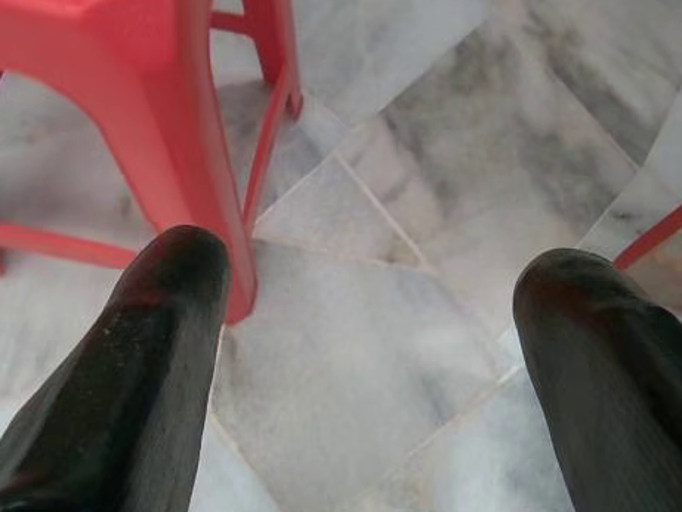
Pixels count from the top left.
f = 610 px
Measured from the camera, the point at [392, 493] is 64.0cm away.
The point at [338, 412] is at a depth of 66.6cm.
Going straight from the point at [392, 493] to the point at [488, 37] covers 63.1cm.
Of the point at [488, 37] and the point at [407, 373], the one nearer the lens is the point at [407, 373].
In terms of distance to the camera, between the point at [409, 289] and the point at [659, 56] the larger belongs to the point at [659, 56].
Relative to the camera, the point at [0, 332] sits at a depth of 65.9cm.
